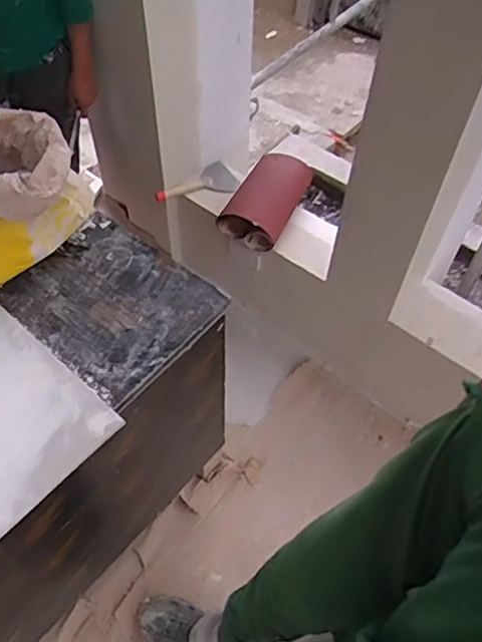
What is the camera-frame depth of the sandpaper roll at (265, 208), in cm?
170.5
